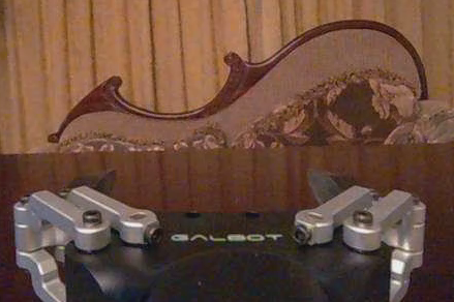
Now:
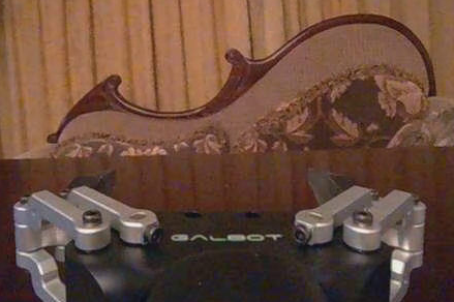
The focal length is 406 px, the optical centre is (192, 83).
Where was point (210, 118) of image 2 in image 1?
[209, 119]
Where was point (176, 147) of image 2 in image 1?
[176, 147]
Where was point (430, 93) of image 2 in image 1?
[422, 97]
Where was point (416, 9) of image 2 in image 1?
[409, 15]
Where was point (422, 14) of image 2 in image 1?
[415, 21]
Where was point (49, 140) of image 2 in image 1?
[50, 139]
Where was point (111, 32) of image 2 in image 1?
[111, 34]
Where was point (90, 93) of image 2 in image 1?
[91, 94]
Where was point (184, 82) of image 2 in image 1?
[183, 84]
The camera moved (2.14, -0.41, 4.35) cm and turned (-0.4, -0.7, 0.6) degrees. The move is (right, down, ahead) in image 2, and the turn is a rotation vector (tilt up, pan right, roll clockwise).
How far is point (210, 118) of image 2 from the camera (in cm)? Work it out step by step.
In image 1: (209, 119)
Lens distortion: small
Corrected for the turn = (209, 119) rotated by (0.4, 0.7, -0.6) degrees = (214, 116)
Parallax in x = 214 − 210 = 4 px, too small to triangulate
Depth ≈ 177.3 cm
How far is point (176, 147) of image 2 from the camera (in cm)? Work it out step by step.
In image 1: (176, 147)
Lens distortion: small
Corrected for the turn = (176, 147) rotated by (0.4, 0.7, -0.6) degrees = (182, 144)
Parallax in x = 182 − 176 = 6 px, too small to triangulate
Depth ≈ 160.5 cm
